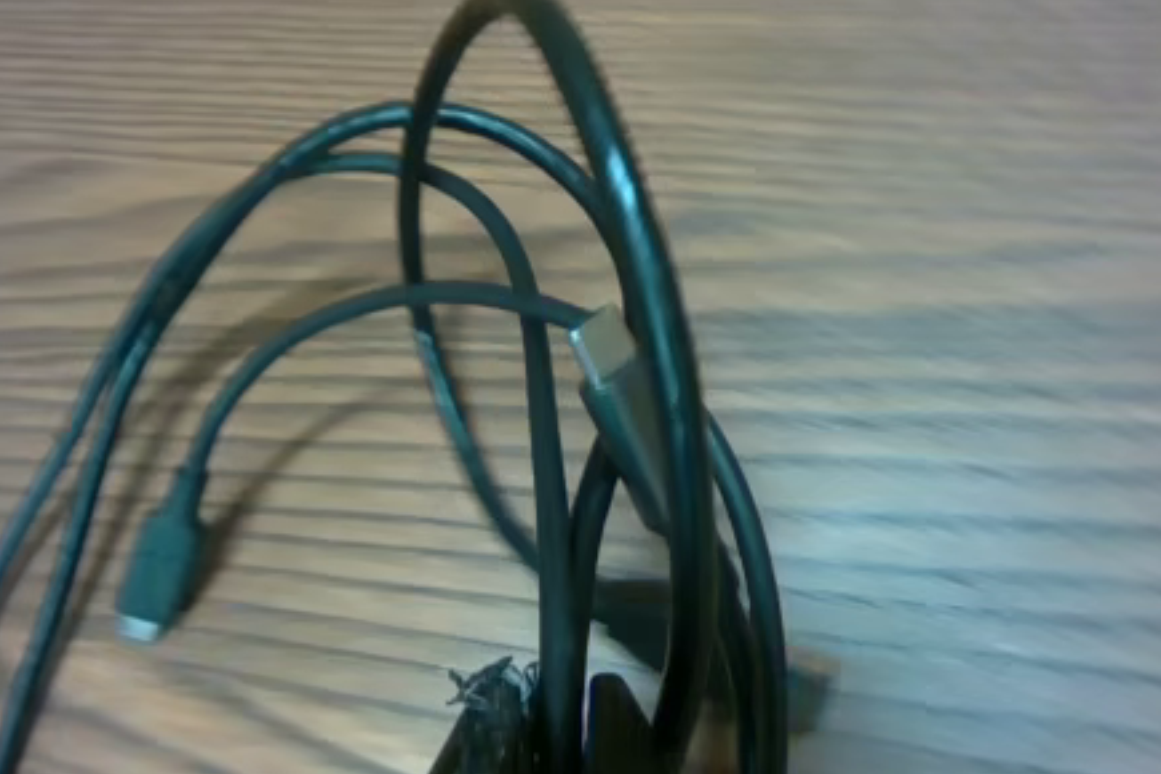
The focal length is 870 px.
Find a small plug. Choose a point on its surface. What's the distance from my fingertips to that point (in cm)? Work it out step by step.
Where the fingertips would meet: at (575, 714), depth ≈ 9.5 cm
Small plug: at (166, 564), depth ≈ 17.9 cm
Forward = object depth − fingertip depth = 17.9 − 9.5 = 8.4 cm
Right of the fingertips ≈ -8.5 cm
Down from the fingertips ≈ 0.0 cm
Straight-line distance = √(forward² + right² + down²) = √(8.4² + (-8.5)² + 0.0²) = 12.0 cm
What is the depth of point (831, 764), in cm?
14.7
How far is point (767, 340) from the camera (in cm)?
17.8
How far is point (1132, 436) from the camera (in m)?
0.156
